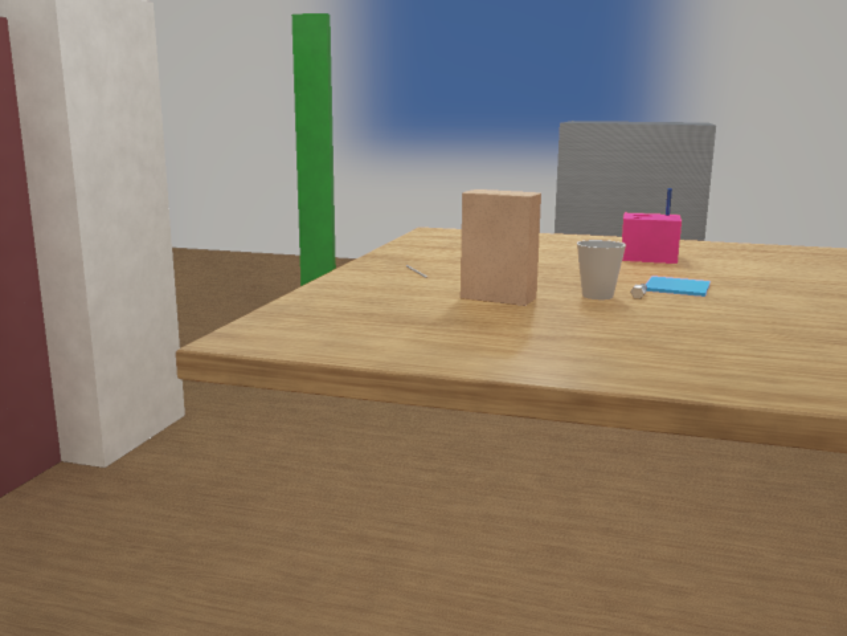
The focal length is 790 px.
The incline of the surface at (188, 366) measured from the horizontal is 90°.
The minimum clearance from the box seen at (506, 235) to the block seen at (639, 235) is 293 millimetres.
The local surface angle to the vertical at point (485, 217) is 0°.
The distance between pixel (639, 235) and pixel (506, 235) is 352 millimetres.
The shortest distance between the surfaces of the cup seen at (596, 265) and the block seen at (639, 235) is 217 millimetres.
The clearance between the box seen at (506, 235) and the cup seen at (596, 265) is 50 millimetres.
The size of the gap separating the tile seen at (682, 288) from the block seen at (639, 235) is 125 millimetres.
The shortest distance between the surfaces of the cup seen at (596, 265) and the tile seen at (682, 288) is 51 millimetres.
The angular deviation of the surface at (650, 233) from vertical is 0°.
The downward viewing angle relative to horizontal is 15°.
